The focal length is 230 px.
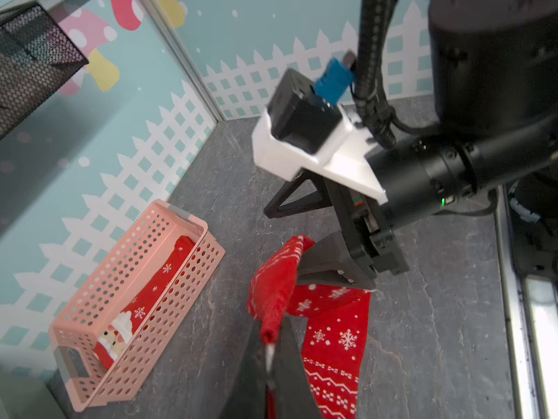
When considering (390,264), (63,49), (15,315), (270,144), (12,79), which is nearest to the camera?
(270,144)

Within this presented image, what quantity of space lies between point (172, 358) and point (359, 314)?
1.029 ft

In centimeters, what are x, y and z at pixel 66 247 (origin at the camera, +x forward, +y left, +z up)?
(50.4, 47.4, -7.8)

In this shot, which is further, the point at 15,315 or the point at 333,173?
the point at 15,315

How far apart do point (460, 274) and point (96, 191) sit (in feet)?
2.38

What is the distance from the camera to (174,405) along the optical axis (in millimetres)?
354

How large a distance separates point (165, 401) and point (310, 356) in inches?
9.44

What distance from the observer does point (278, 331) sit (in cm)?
8.5

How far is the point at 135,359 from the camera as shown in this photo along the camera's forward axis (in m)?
0.36

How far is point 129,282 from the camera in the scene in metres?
0.52

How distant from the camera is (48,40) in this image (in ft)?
1.07

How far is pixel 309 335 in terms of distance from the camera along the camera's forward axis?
338 mm

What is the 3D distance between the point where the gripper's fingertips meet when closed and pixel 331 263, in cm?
8.1

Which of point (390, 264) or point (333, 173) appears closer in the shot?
point (333, 173)

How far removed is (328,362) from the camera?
0.31 meters

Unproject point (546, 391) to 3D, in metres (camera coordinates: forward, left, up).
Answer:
(0.242, -0.259, -0.166)

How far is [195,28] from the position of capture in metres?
0.62

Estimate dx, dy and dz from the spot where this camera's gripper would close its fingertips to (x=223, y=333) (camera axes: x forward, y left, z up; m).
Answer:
(0.291, 0.089, -0.143)

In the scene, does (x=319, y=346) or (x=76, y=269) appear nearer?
(x=319, y=346)

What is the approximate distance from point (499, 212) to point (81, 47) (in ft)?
2.77

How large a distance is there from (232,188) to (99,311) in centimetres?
37.4

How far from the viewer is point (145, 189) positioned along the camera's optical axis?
0.65 metres

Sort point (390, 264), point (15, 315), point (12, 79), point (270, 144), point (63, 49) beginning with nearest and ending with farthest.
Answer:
point (270, 144), point (390, 264), point (12, 79), point (63, 49), point (15, 315)

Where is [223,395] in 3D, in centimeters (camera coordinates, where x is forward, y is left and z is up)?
(33.8, 8.0, -24.8)

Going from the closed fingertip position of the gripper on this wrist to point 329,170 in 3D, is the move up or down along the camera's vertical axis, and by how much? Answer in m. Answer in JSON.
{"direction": "up", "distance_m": 0.070}

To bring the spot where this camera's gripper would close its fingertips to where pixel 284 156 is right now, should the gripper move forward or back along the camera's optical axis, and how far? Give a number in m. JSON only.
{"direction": "forward", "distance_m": 0.032}

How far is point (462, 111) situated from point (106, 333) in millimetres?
593
